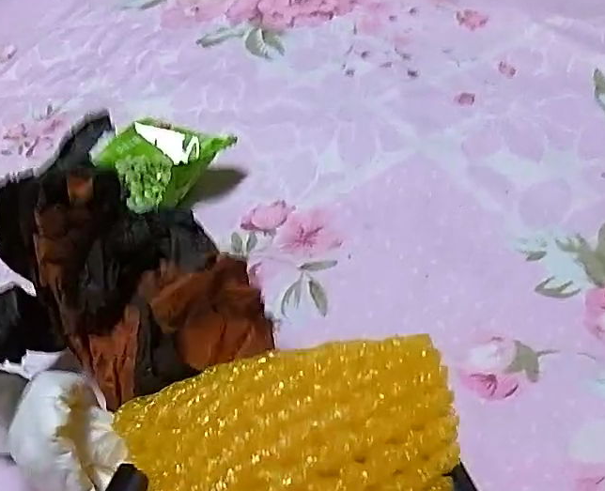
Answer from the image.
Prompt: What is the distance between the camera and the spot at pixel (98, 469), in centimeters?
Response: 11.9 centimeters

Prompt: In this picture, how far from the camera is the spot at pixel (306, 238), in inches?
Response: 7.6 inches

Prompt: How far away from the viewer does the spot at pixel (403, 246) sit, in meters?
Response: 0.186 meters

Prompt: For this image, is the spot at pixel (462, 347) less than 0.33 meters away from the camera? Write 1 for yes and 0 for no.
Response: 1

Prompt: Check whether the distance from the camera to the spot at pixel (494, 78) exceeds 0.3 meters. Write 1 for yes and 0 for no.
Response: 0

